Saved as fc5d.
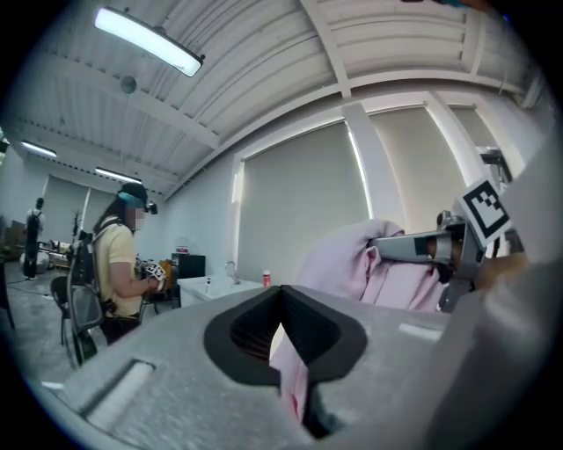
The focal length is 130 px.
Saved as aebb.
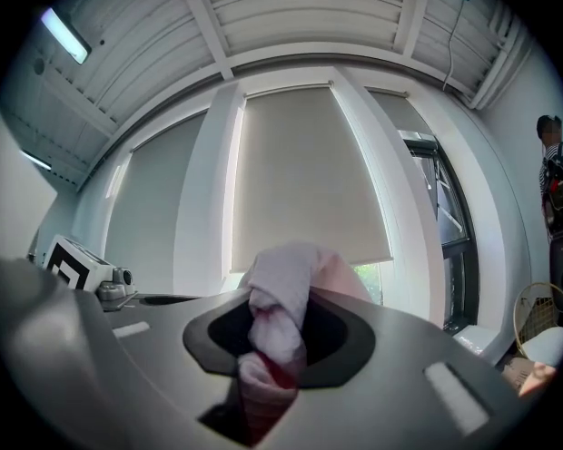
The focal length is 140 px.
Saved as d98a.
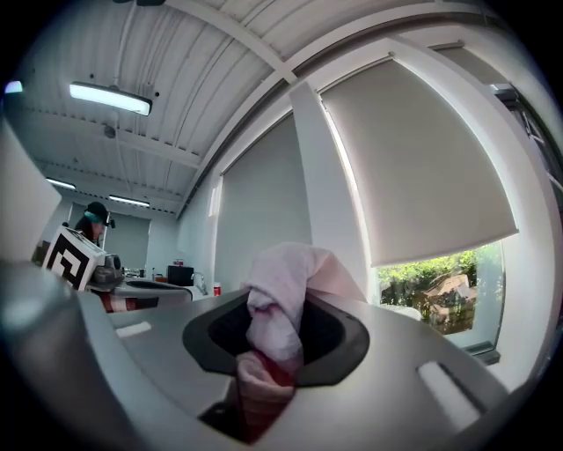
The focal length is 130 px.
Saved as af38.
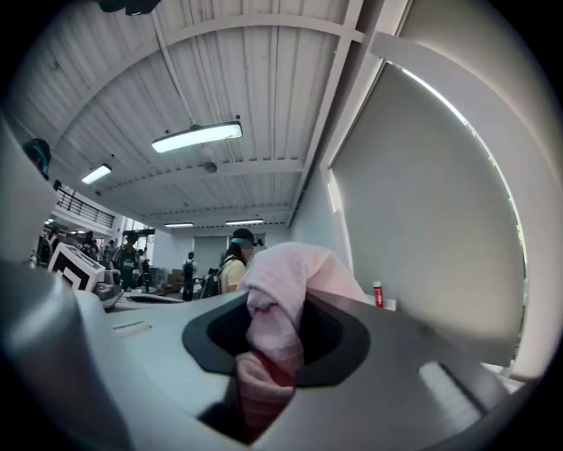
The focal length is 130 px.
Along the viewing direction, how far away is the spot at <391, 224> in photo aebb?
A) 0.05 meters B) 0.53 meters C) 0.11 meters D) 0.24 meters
B
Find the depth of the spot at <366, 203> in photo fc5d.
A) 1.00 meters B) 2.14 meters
A
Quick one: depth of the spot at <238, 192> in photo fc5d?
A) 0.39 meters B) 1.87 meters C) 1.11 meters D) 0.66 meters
B
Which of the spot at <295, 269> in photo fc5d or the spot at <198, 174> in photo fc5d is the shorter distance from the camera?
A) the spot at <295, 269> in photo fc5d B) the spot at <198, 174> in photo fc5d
A
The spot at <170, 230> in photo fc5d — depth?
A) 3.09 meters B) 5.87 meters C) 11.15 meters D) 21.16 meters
A
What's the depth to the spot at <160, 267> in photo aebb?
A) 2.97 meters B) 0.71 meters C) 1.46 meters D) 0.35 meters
B
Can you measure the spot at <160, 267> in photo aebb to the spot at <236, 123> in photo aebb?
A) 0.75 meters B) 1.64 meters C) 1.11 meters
C
